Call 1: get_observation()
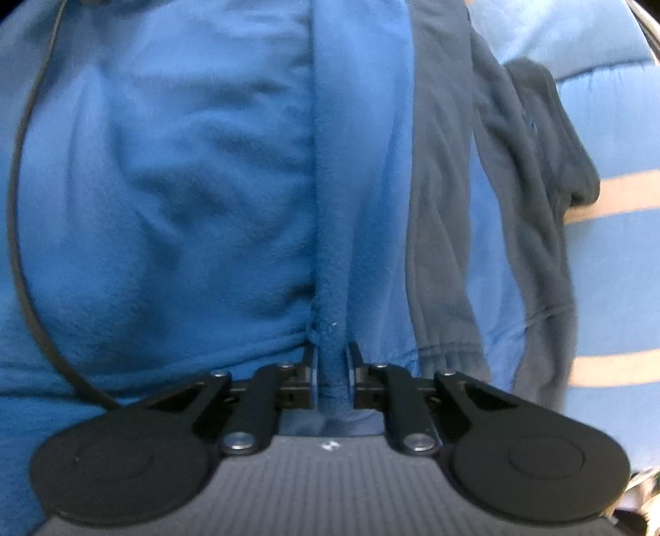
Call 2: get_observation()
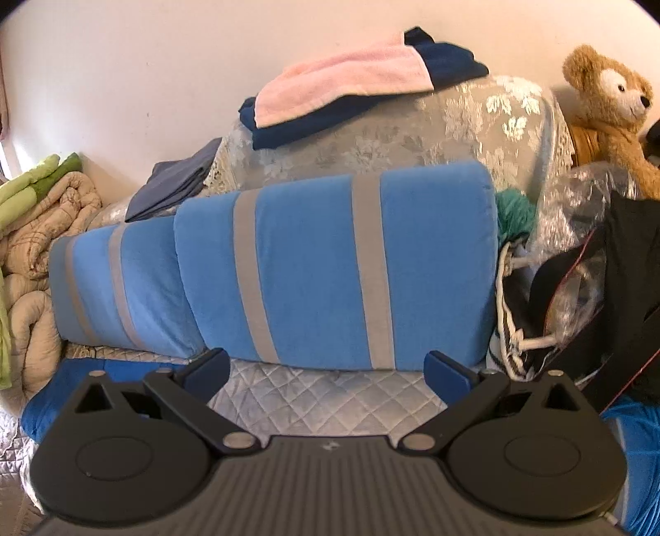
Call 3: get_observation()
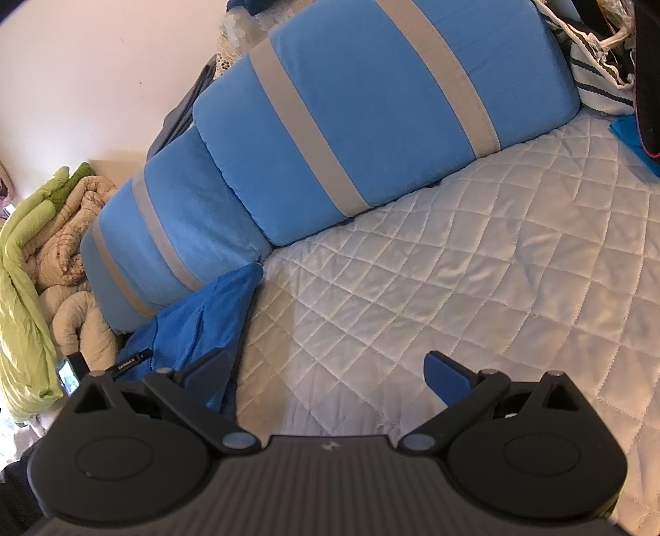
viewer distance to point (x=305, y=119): 0.39 m
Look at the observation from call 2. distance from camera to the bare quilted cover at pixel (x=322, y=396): 0.52 m
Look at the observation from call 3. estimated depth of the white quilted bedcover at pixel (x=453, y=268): 0.32 m
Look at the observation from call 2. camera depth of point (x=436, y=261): 0.42 m
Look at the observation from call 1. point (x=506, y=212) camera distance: 0.23 m
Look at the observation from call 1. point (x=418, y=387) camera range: 0.09 m
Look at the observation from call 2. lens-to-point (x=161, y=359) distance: 0.62 m
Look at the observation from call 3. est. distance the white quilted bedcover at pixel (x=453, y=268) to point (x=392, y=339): 0.10 m
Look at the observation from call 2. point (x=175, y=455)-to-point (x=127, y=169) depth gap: 0.69 m
